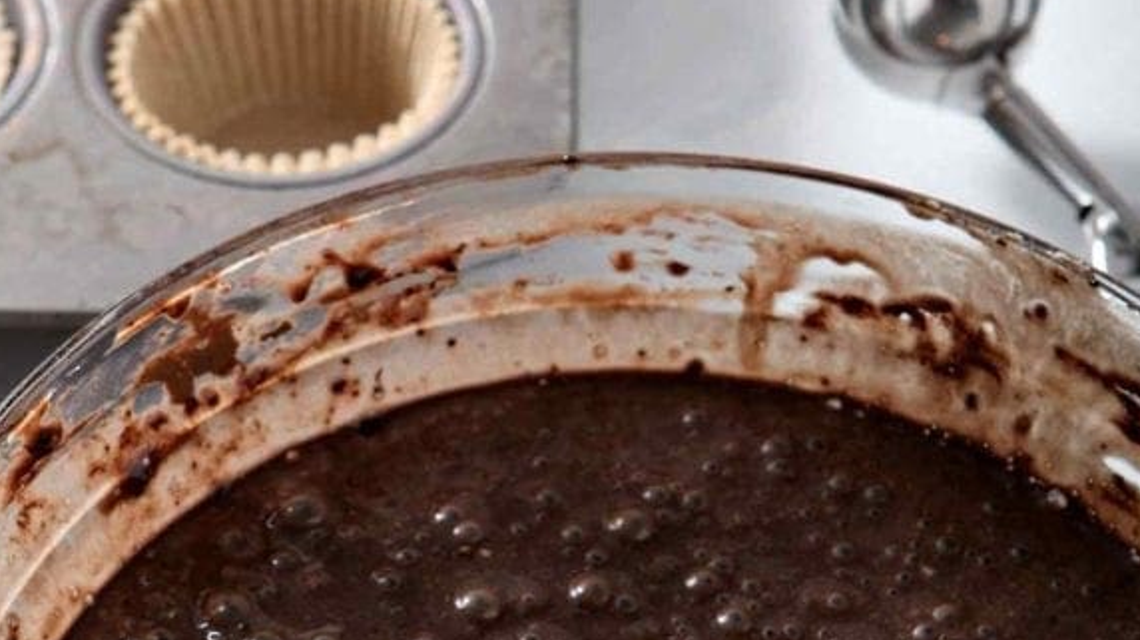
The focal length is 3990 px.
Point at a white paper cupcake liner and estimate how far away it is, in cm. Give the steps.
Location: (282, 60)
Edge pixels: (106, 64), (459, 52)
Span in the image = sqrt((459 - 106)^2 + (64 - 52)^2) = 353 px
Physical span: about 6.7 cm
Depth = focal length * physical span / span in the image = 3990 * 6.7 / 353 = 75.7 cm
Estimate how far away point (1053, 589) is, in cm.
62.8
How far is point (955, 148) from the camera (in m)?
0.756
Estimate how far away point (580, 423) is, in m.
0.645
